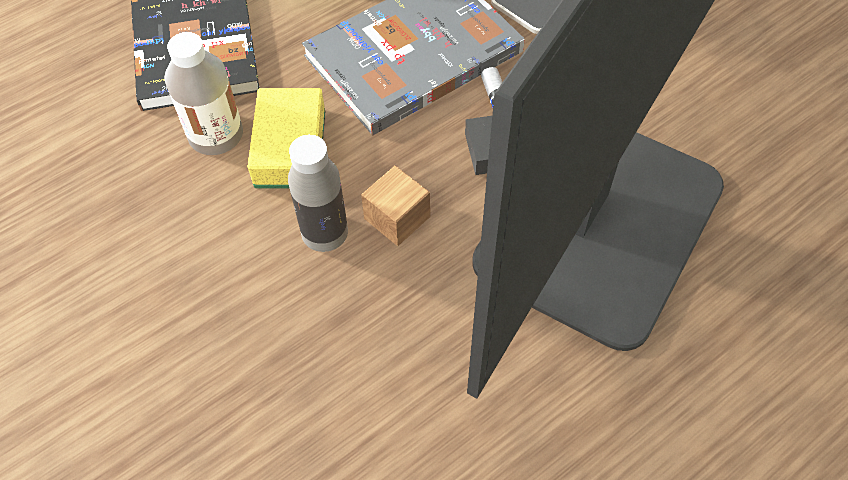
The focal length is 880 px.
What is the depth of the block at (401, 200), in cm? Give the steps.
Actual size ≈ 5.9 cm
Edges: (373, 226), (419, 184)
Apparent size = √((419 - 373)² + (226 - 184)²) = 62 px
Depth = focal length × actual size / apparent size = 880 × 5.9 / 62 = 83.7 cm
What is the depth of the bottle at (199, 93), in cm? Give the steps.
Actual size ≈ 5.3 cm
Edges: (173, 102), (229, 84)
Apparent size = √((229 - 173)² + (102 - 84)²) = 59 px
Depth = focal length × actual size / apparent size = 880 × 5.3 / 59 = 79.1 cm
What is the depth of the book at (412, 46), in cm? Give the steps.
Actual size ≈ 19.3 cm
Edges: (334, 90), (488, 4)
Apparent size = √((488 - 334)² + (90 - 4)²) = 176 px
Depth = focal length × actual size / apparent size = 880 × 19.3 / 176 = 96.5 cm
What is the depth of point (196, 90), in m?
0.78
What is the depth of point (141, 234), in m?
0.81
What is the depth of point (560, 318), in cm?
75.7
